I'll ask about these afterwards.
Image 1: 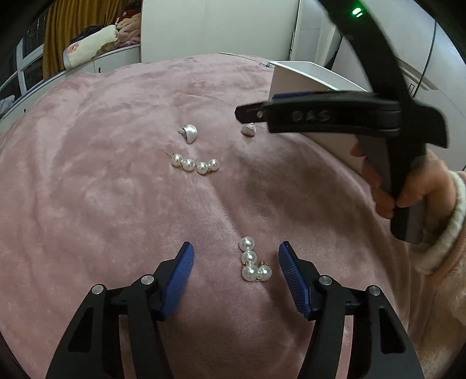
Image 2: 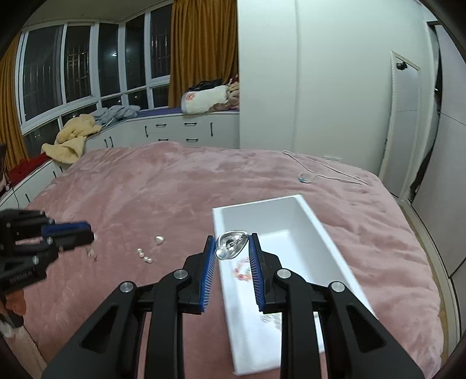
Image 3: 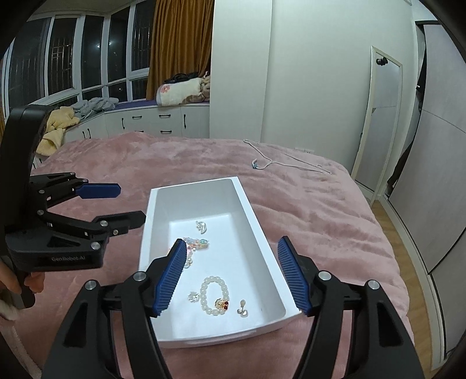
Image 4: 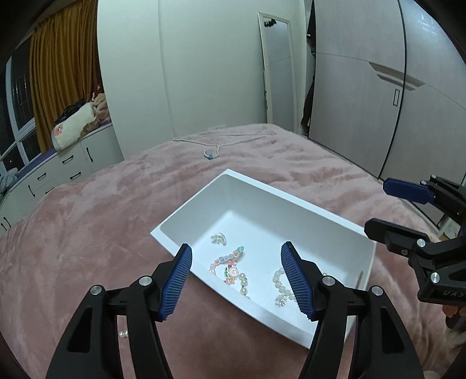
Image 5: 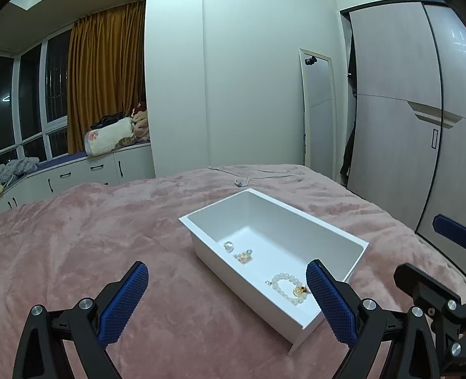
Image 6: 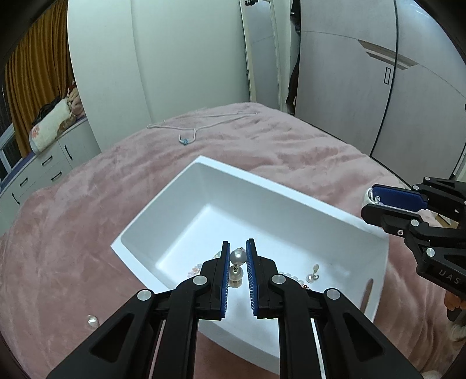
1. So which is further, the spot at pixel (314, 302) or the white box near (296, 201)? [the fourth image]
It would be the white box near (296, 201).
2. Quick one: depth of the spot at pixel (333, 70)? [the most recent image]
Its depth is about 102.6 cm.
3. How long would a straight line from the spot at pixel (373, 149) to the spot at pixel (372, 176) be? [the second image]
Straight line: 79.9 cm.
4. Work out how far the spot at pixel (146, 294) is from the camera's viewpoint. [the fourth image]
The camera is 6.4 cm from the spot at pixel (146, 294).
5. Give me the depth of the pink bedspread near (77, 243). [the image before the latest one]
Roughly 37.7 cm from the viewpoint.
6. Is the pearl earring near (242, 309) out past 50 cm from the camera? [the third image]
No.
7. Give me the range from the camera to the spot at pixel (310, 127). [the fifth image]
Estimated at 154.5 cm.
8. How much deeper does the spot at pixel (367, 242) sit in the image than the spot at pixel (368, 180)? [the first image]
3.2 cm, approximately.
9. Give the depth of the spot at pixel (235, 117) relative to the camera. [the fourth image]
134.5 cm from the camera.
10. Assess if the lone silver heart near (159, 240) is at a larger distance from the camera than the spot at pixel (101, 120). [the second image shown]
No.
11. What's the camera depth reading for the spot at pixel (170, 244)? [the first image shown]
11.3 cm or so.
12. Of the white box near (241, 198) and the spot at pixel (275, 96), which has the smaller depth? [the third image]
the white box near (241, 198)
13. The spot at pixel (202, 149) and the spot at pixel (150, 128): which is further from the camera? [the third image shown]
The spot at pixel (150, 128), it's more distant.
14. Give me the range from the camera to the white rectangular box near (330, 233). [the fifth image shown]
It's about 30.1 cm away.
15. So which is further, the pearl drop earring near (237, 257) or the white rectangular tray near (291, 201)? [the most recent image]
The white rectangular tray.
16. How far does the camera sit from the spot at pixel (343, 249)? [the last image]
Estimated at 20.5 cm.
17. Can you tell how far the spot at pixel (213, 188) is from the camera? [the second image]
Approximately 55.0 cm.
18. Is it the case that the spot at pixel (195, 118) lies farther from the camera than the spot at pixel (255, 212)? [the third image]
Yes.
